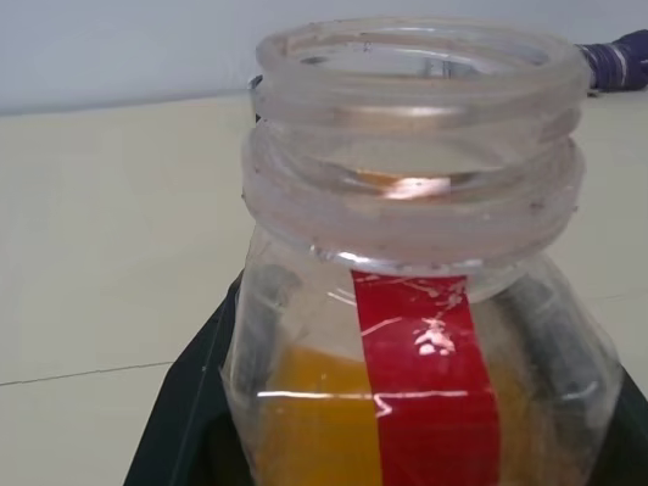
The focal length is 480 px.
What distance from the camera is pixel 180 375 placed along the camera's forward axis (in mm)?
71

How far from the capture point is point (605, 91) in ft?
1.54

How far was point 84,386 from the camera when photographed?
224 mm

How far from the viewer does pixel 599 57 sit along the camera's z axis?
454 millimetres

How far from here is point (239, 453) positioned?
6.6cm

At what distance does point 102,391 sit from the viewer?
22.0 cm

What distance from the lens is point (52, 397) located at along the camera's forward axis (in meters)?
0.22

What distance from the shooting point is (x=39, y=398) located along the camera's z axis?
0.721ft
